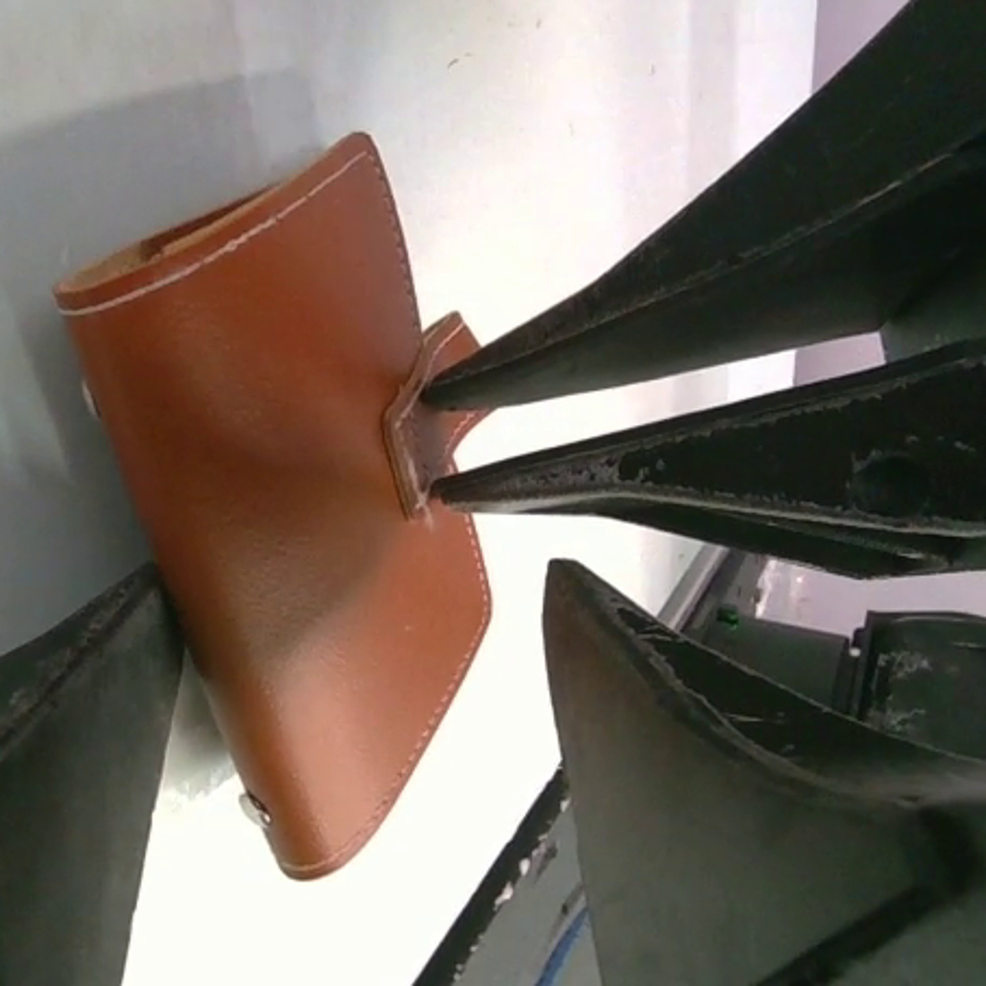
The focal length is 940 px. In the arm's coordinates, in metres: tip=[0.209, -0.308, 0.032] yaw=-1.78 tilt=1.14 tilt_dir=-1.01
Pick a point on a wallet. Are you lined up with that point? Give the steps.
Wallet: pixel (257, 350)
Where the gripper would land if it went straight down: (355, 579)
Gap right in the image ~ -0.020 m
Gap up in the image ~ 0.038 m
Image right, in the arm's axes = (cos(yaw), sin(yaw)) = (cos(-1.78), sin(-1.78)) = (-0.208, -0.978)
Image up, in the arm's axes = (-sin(yaw), cos(yaw)) = (0.978, -0.208)
Move = gap right * image right + gap up * image up = -0.020 * (-0.208, -0.978) + 0.038 * (0.978, -0.208) = (0.041, 0.012) m
New position = tip + move = (0.209, -0.308) + (0.041, 0.012) = (0.250, -0.296) m
Distance to move = sqrt(0.041**2 + 0.012**2) = 0.043 m
Lined up (within 0.02 m)? 0.043 >= 0.02, so no
